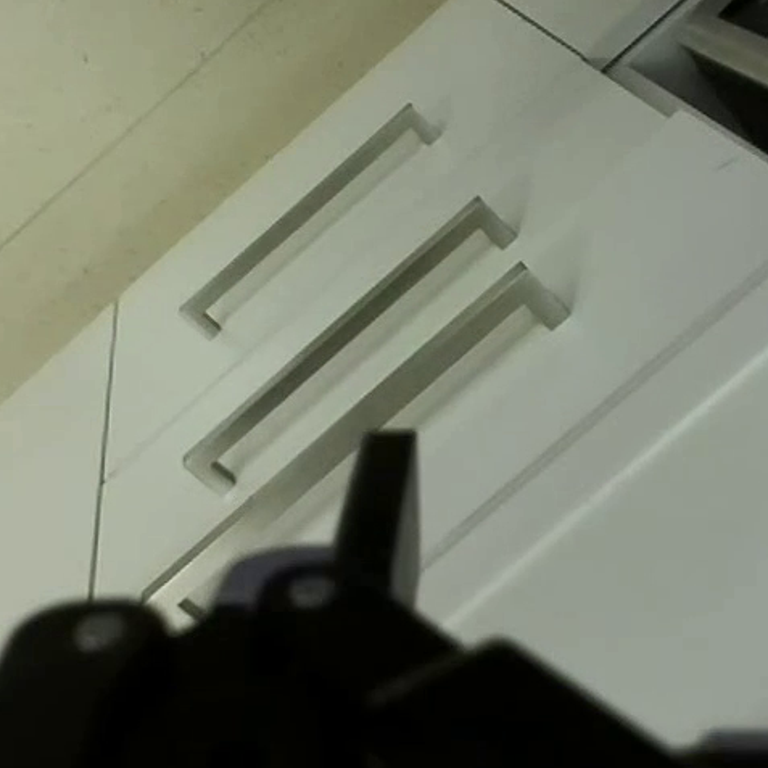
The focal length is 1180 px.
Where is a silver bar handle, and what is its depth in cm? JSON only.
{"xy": [520, 290], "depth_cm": 53.0}
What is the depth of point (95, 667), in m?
0.102
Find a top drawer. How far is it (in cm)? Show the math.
Location: (477, 61)
Opposite edges: (114, 378), (529, 24)
Size in pixels = √((529 - 114)² + (378 - 24)²) = 545 px
Actual size ≈ 45.7 cm
Distance = focal length × actual size / size in pixels = 1180 × 45.7 / 545 = 98.9 cm
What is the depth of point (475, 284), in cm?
69.3
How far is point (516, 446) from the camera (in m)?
0.500
